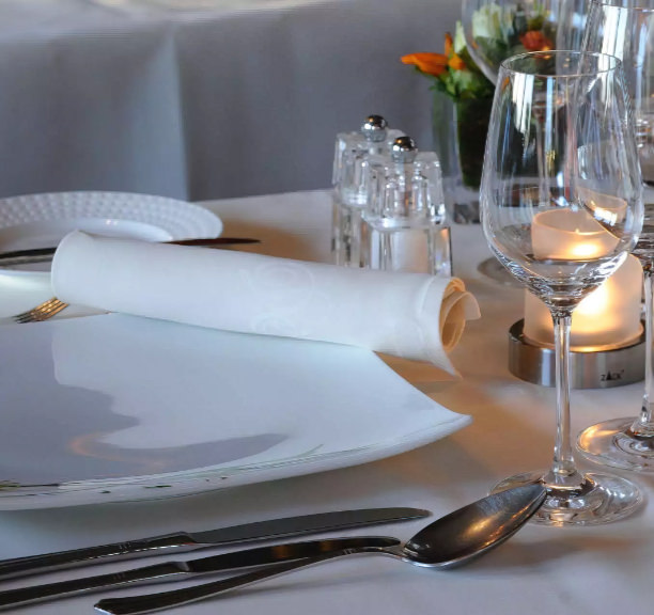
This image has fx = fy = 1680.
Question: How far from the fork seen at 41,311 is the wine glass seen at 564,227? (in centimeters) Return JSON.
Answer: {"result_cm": 36.9}

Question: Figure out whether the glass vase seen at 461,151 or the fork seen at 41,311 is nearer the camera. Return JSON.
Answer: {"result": "fork"}

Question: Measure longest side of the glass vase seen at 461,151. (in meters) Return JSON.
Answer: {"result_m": 0.089}

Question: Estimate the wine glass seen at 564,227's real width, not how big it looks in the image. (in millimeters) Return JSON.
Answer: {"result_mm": 70}

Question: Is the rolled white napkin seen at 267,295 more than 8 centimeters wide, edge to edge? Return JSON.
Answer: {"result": false}

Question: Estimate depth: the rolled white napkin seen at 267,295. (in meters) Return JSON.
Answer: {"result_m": 0.916}

